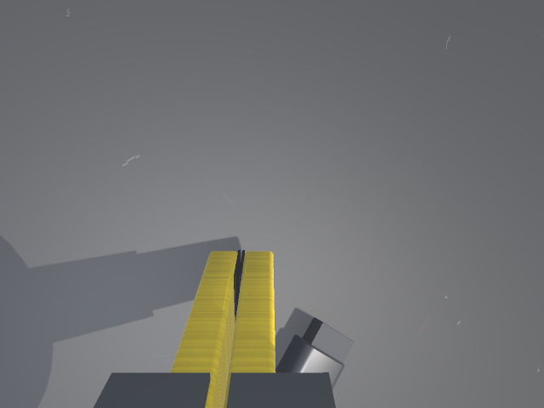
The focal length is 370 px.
I'd like the distance from the camera to the plug @ 317,352. I need it in m. Answer: Approximately 0.145 m
I'd like the distance from the camera to the point at 476,344. I need it in m. Answer: Approximately 0.201 m
I'd like the distance from the camera to the point at 433,67. I need it in m. Answer: Approximately 0.187 m
I'd like the distance from the camera to the point at 403,284. I need it in m. Answer: Approximately 0.181 m
I'd like the distance from the camera to the point at 260,189. I need it in m. Answer: Approximately 0.151 m
I'd like the distance from the camera to the point at 370,403. I need it in m. Answer: Approximately 0.173 m
Can you estimate how far the point at 370,403 is from the point at 260,189, in m? Answer: Approximately 0.113 m
